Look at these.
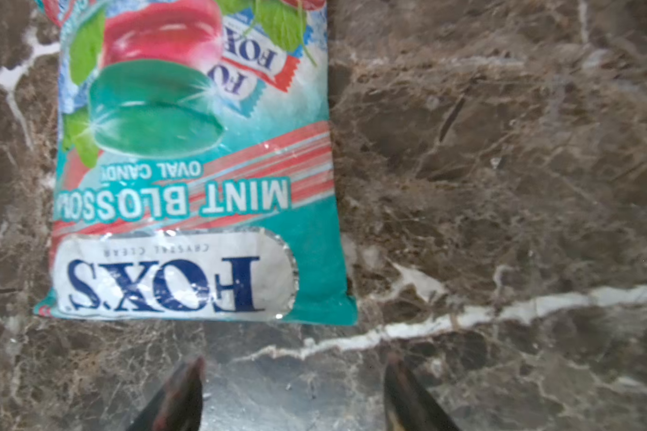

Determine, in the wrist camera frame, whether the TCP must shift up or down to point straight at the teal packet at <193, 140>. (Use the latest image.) up
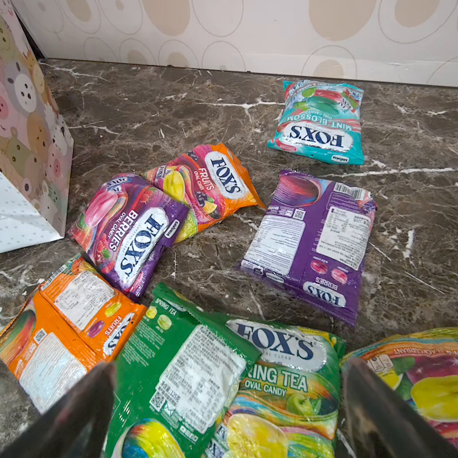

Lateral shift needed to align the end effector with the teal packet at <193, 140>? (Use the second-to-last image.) left: 3.2 cm
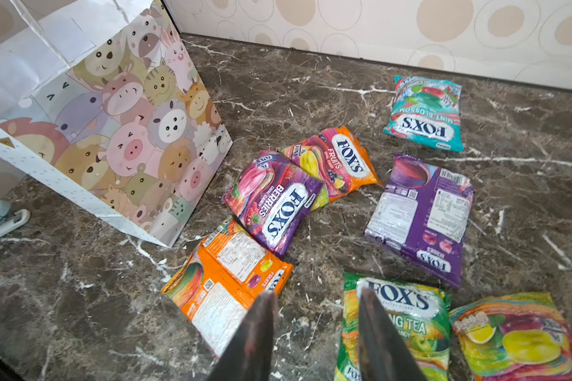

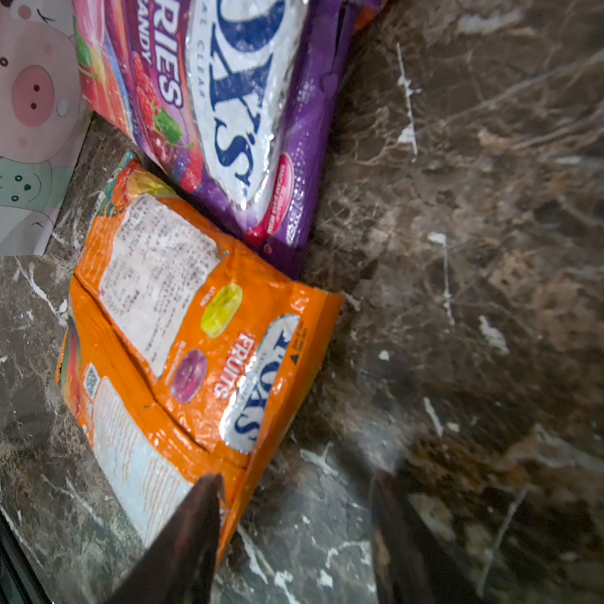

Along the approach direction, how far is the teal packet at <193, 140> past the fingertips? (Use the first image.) about 4.2 cm
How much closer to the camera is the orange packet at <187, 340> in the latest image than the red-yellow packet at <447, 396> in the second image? 9.7 cm
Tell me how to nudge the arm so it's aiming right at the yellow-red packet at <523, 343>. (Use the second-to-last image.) right: 22.2 cm and down: 21.1 cm
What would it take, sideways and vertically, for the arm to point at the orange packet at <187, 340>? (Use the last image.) left: 3.4 cm and up: 2.6 cm
